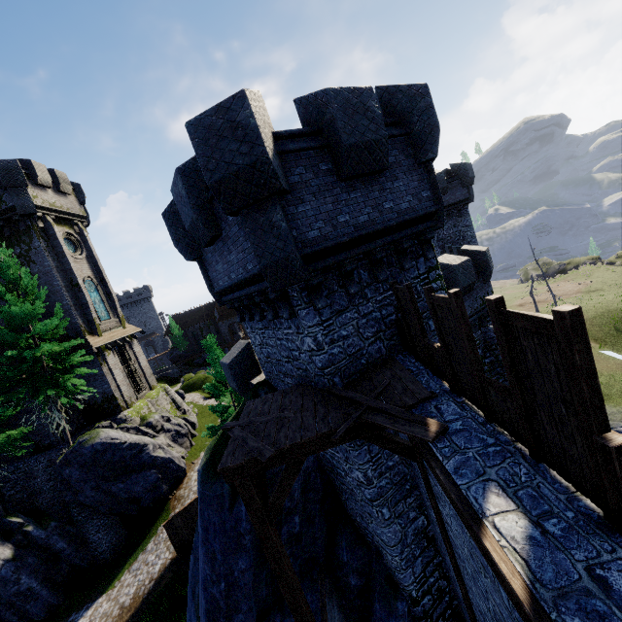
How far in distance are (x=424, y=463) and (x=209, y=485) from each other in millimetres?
5837

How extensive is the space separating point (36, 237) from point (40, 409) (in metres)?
12.5

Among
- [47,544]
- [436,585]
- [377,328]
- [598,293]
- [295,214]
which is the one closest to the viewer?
[295,214]

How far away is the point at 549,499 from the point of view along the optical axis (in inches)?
125

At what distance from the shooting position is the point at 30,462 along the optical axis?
71.8 feet

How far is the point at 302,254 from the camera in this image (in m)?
6.51

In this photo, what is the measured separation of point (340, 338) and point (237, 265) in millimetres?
3241

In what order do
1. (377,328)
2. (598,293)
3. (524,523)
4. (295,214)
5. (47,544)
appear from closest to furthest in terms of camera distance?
(524,523), (295,214), (377,328), (47,544), (598,293)

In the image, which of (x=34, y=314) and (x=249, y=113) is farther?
(x=34, y=314)

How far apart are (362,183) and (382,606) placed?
1131 centimetres

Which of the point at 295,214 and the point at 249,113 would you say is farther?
the point at 295,214

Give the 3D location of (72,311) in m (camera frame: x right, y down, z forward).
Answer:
(-18.29, 0.04, 23.84)

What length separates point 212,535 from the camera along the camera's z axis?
26.4ft

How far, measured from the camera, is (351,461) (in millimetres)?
7926

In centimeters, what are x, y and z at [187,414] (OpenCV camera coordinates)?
(-1244, 1039, 3122)

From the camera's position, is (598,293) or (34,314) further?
(598,293)

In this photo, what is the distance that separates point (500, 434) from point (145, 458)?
2364cm

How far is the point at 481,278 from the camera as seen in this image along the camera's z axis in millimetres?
18156

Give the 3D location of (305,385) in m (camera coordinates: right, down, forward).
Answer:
(-0.14, 2.01, 8.40)

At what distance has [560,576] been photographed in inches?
99.8

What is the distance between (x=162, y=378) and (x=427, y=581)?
2297 inches

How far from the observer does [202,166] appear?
601cm

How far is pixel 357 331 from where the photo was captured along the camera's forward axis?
7.76m
